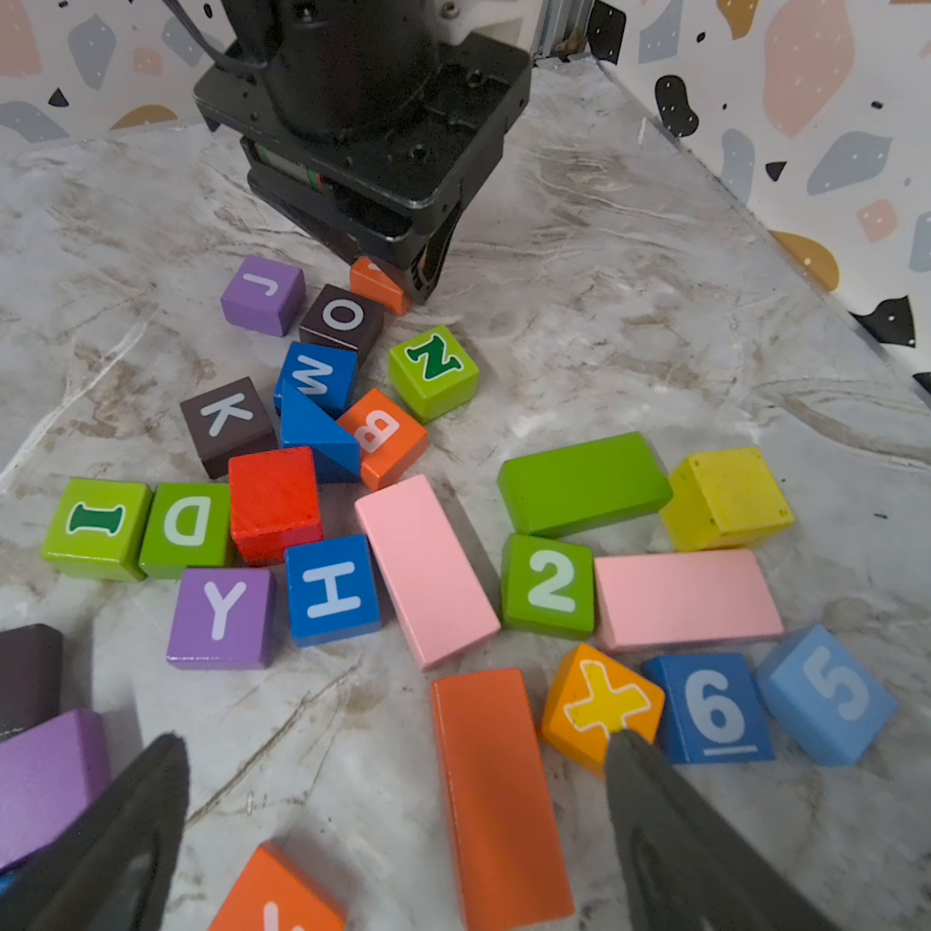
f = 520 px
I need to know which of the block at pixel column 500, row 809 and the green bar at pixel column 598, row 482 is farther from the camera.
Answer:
green bar
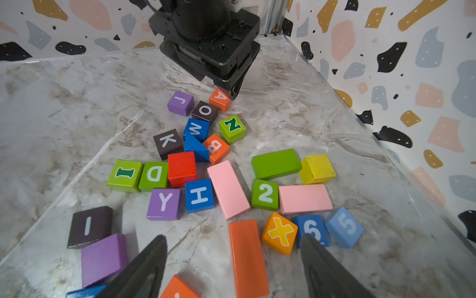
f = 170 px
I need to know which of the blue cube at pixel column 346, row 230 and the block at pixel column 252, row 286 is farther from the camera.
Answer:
blue cube
